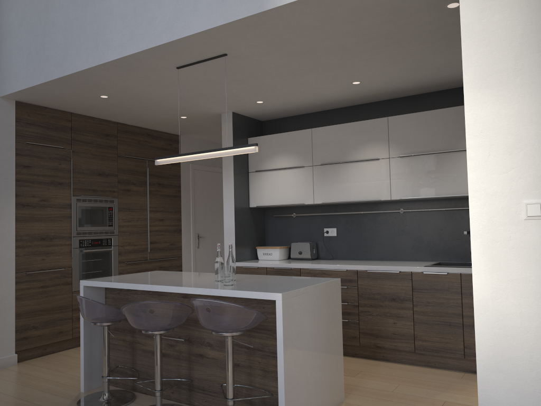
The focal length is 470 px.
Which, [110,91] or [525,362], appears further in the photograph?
[110,91]

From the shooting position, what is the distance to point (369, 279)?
4.25m

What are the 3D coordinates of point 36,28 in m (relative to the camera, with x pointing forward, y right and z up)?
(4.07, -2.03, 1.51)

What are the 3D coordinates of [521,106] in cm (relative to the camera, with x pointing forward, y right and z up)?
(202, 108, 42)

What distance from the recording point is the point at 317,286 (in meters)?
3.01

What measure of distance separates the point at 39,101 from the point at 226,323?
3254 mm

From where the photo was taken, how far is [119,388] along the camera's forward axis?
3642 millimetres

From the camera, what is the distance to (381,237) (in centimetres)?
482

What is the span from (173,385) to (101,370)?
750 millimetres

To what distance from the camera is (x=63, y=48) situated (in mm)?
3848

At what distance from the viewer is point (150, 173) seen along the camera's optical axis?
19.4ft

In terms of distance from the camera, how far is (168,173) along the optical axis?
6.17 m

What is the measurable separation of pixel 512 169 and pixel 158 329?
220 centimetres

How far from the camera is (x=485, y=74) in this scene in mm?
2101

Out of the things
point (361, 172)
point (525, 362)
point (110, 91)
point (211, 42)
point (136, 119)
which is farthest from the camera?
point (136, 119)

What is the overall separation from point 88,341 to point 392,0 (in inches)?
127

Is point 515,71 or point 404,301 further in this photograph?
point 404,301

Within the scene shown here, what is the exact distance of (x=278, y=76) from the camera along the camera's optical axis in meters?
3.99

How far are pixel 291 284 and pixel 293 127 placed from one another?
9.09ft

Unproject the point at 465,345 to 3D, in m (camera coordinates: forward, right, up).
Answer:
(3.79, 1.58, -1.16)

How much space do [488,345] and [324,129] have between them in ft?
10.3

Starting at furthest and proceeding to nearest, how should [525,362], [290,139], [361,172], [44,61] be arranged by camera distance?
[290,139] > [361,172] > [44,61] > [525,362]

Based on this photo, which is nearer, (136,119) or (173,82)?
(173,82)
